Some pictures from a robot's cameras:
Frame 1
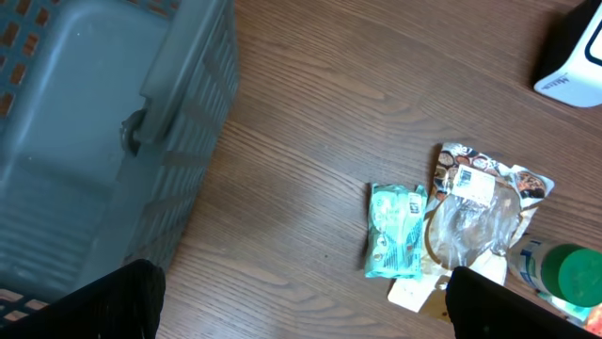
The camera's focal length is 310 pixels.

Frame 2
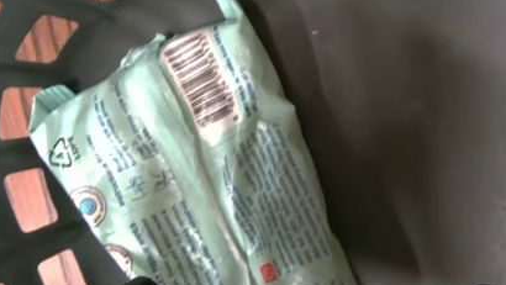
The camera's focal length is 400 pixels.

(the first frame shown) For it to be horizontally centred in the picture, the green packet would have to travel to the left.
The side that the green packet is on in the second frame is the left.
